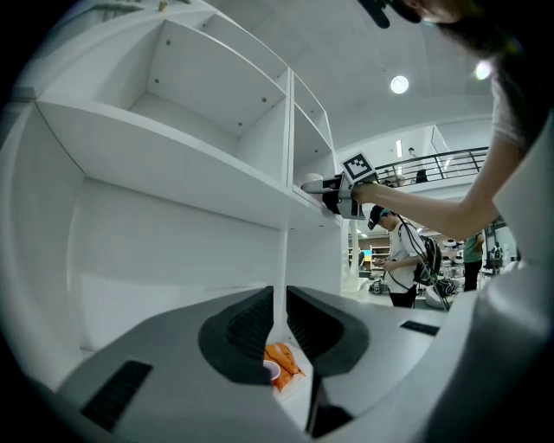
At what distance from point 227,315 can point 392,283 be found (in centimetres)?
140.4

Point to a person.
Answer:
(399, 259)

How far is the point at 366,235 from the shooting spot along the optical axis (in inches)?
188.45

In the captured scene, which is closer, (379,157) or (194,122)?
(194,122)

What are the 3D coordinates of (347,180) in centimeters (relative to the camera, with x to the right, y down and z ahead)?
(16.5, -9.9, 28.1)

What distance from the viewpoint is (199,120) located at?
32.9 cm

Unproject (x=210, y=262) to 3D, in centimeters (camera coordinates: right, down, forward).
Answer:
(-19.0, 11.5, 33.7)

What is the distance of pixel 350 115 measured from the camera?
10.220ft

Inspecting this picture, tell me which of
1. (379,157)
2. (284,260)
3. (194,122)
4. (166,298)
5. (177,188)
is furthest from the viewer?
(379,157)

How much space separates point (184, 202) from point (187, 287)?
221mm

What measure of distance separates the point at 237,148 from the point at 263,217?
0.901 ft

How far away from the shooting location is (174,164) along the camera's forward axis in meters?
0.142

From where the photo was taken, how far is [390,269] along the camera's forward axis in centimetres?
87.4

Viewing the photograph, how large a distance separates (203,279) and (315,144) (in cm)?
59.8

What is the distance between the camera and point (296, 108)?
321 mm

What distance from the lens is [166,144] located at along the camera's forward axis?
0.106m

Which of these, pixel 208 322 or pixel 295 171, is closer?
pixel 208 322

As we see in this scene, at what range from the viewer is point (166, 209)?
0.268 metres
